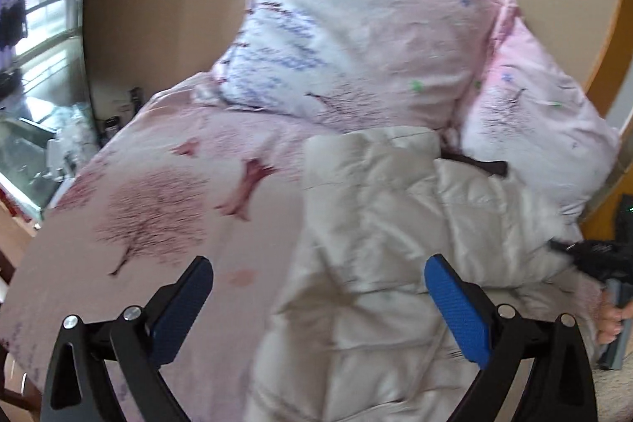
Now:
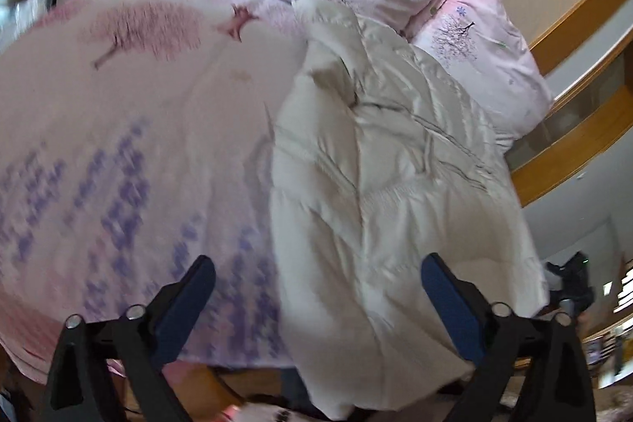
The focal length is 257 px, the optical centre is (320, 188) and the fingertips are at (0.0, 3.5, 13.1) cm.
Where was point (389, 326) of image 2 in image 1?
out of view
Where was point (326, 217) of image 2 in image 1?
out of view
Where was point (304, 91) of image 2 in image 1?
[275, 338]
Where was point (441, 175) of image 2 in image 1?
[441, 380]
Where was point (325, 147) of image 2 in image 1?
[287, 396]
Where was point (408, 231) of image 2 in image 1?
out of view
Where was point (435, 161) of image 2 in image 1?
[441, 359]
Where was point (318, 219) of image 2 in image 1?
out of view
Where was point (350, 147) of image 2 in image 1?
[316, 388]
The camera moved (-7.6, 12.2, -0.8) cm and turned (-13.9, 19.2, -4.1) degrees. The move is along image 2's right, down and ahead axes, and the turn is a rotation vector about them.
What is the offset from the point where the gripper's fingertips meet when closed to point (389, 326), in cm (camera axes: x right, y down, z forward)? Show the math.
In image 1: out of view, so can't triangulate
Depth by eye ≈ 12.0 cm
Right of the camera ≈ 3.7 cm
Down from the camera ≈ 7.3 cm
From the fingertips = (right, down, depth) − fingertips = (3.7, 7.3, 12.0) − (0.0, 3.5, 13.1) = (3.7, 3.8, -1.1) cm
Would the fingertips close on that exact spot? no
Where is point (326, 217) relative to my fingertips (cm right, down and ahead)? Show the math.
In image 1: out of view, so can't triangulate
Depth by eye ≈ 13.2 cm
Right of the camera = (x − centre x) × depth ÷ focal length = (326 − 320) × 13.2 ÷ 257 = 0.3 cm
Down from the camera = (y − centre y) × depth ÷ focal length = (217 − 188) × 13.2 ÷ 257 = 1.5 cm
From the fingertips = (right, down, depth) − fingertips = (0.3, 1.5, 13.2) − (0.0, 3.5, 13.1) = (0.3, -2.0, 0.1) cm
Would the fingertips close on that exact spot? no
